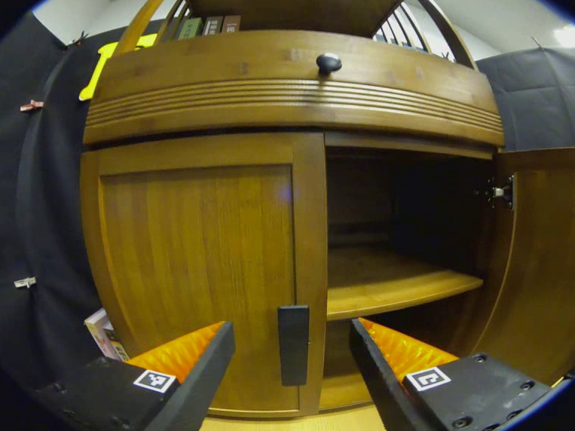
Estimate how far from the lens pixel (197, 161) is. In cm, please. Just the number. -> 22
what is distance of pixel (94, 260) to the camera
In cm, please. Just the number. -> 21
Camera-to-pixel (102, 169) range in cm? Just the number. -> 20
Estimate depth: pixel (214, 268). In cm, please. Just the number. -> 24
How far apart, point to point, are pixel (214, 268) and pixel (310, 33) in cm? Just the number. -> 33
